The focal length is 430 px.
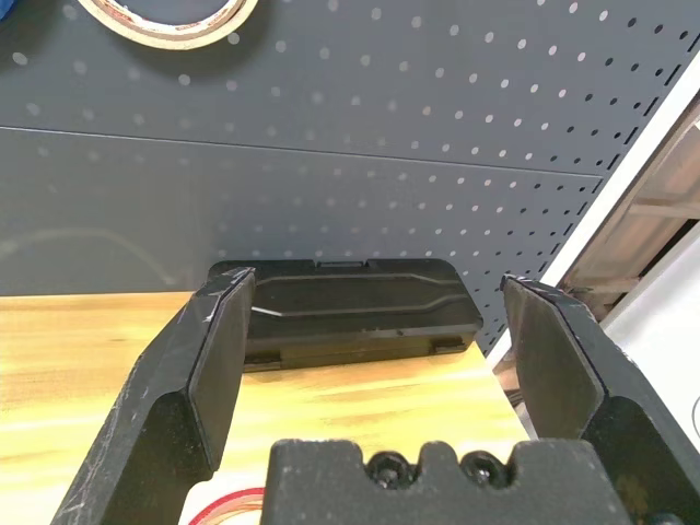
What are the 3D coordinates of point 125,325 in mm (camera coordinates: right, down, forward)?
(-154, 45, 309)

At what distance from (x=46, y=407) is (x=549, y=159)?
387 millimetres

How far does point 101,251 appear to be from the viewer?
0.293m

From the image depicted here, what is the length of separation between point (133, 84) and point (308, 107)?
0.097m

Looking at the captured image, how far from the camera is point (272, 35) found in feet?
0.762

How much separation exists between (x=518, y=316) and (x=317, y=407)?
0.665ft

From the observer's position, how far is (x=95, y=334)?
0.298 m

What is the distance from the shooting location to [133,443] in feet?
0.215

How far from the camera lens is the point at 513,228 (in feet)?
1.256

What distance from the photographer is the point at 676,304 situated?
0.499 m

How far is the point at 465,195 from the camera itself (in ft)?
1.124

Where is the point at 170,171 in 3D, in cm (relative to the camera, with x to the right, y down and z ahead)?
(-10.6, -5.7, 26.8)

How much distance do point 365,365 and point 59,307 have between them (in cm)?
22.4

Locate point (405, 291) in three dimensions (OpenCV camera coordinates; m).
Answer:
(0.050, 0.023, 0.342)

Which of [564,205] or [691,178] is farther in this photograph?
[691,178]

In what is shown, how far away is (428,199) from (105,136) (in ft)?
0.729

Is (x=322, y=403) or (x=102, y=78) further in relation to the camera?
(x=322, y=403)

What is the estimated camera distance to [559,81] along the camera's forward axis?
29.7cm

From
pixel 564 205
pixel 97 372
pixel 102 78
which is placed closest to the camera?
pixel 102 78

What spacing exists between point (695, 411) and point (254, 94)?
56.3 cm

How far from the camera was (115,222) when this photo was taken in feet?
0.925

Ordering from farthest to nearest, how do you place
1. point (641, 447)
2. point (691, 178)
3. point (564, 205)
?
point (691, 178) → point (564, 205) → point (641, 447)

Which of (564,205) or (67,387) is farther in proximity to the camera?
(564,205)
